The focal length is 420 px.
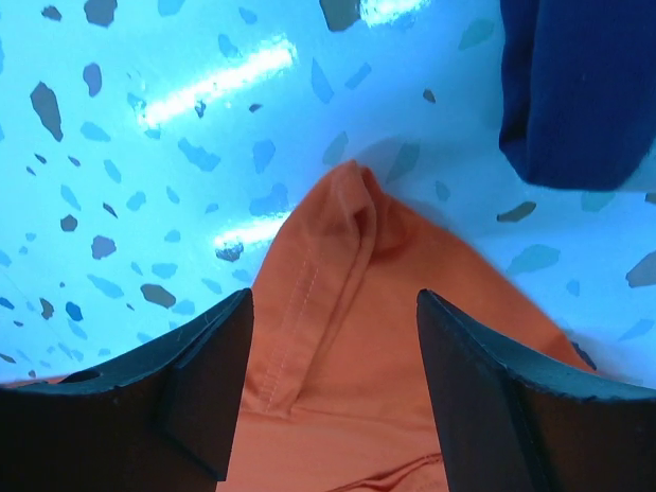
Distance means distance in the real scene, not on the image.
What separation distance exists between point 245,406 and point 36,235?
0.152 metres

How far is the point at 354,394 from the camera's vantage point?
0.228 m

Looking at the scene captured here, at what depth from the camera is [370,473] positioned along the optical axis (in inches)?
10.34

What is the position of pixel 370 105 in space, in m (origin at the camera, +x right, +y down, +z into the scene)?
(0.015, -0.050, 0.148)

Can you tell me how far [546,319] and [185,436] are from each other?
14.9 cm

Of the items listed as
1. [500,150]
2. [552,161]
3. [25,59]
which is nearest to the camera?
[552,161]

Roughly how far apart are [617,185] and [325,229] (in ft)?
0.327

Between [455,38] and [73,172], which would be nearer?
[455,38]

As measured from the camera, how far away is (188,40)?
6.03 inches

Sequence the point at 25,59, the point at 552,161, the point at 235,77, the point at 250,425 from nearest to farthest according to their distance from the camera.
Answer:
1. the point at 552,161
2. the point at 235,77
3. the point at 25,59
4. the point at 250,425

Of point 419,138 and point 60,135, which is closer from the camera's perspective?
point 419,138

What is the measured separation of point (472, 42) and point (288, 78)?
0.063 meters

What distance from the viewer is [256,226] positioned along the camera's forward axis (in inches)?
7.38

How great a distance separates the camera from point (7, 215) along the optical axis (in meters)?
0.228

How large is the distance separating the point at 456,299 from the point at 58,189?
197mm

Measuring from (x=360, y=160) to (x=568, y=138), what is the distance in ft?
0.253

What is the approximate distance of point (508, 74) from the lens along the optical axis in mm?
122

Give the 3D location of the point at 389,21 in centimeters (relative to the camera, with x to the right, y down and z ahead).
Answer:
(2.0, -7.2, 13.2)

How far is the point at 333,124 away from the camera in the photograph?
0.155 m

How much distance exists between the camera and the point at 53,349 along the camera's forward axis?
286 millimetres

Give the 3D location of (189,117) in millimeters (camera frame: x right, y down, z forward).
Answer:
(-56, -52, 169)

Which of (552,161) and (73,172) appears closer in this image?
(552,161)

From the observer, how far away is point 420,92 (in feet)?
0.462
